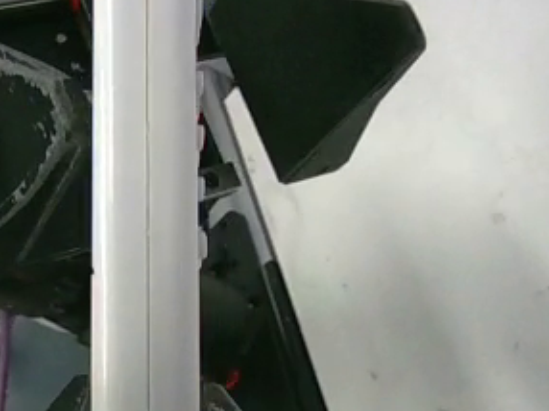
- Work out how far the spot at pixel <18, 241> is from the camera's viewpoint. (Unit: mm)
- Looks like 186 mm.
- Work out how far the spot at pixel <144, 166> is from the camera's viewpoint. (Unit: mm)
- Looks like 116 mm.
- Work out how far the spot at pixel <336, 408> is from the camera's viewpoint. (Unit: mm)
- Looks like 437 mm.
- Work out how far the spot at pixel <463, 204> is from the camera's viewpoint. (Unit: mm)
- Looks like 434 mm.
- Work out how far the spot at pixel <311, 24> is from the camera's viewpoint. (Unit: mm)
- Looks like 208 mm.
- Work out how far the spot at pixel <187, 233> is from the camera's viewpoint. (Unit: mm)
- Looks like 117 mm.
